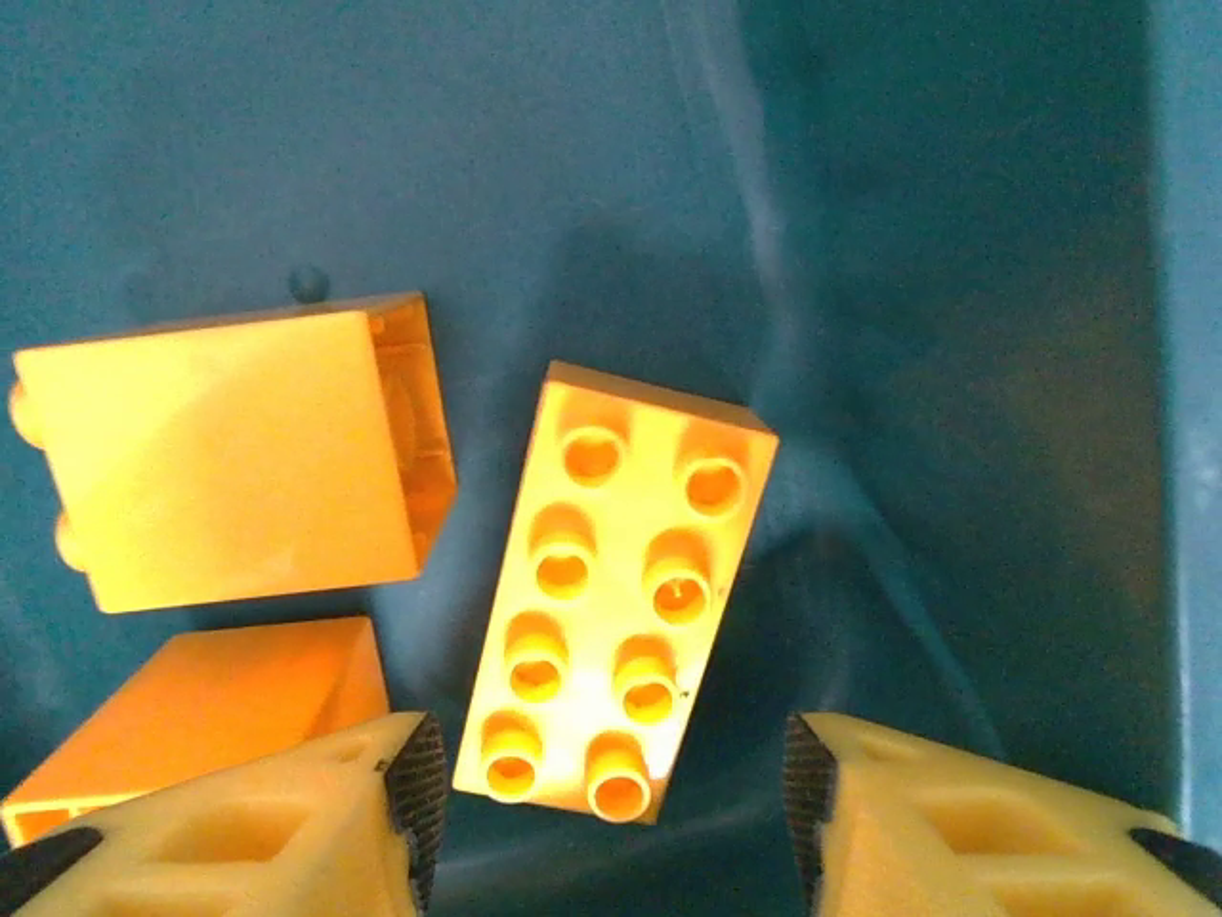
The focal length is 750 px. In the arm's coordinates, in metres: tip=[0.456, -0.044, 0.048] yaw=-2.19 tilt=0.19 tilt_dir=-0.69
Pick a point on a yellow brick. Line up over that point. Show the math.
Yellow brick: pixel (615, 608)
Going straight down, the gripper lands at: (614, 692)
Gap right in the picture: about 0.000 m
Gap up in the picture: about 0.012 m
Picture right, in the arm's axes = (cos(yaw), sin(yaw)) = (cos(-2.19), sin(-2.19)) = (-0.580, -0.814)
Picture up, in the arm's axes = (-sin(yaw), cos(yaw)) = (0.814, -0.580)
Move = gap right * picture right + gap up * picture up = 0.000 * (-0.580, -0.814) + 0.012 * (0.814, -0.580) = (0.010, -0.007) m
New position = tip + move = (0.456, -0.044) + (0.010, -0.007) = (0.466, -0.051) m
Length of the move = sqrt(0.010^2 + (-0.007)^2) = 0.012 m
Lined up to begin with (within 0.02 m)? 0.012 < 0.02, so yes
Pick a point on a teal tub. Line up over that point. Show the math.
Teal tub: pixel (917, 287)
Going straight down, the gripper lands at: (614, 692)
Gap right in the picture: about 0.034 m
Gap up in the picture: about 0.056 m
Picture right, in the arm's axes = (cos(yaw), sin(yaw)) = (cos(-2.19), sin(-2.19)) = (-0.580, -0.814)
Picture up, in the arm's axes = (-sin(yaw), cos(yaw)) = (0.814, -0.580)
Move = gap right * picture right + gap up * picture up = 0.034 * (-0.580, -0.814) + 0.056 * (0.814, -0.580) = (0.026, -0.060) m
New position = tip + move = (0.456, -0.044) + (0.026, -0.060) = (0.482, -0.104) m
Length of the move = sqrt(0.026^2 + (-0.060)^2) = 0.065 m
Lined up to begin with (within 0.02 m)? 0.065 >= 0.02, so no
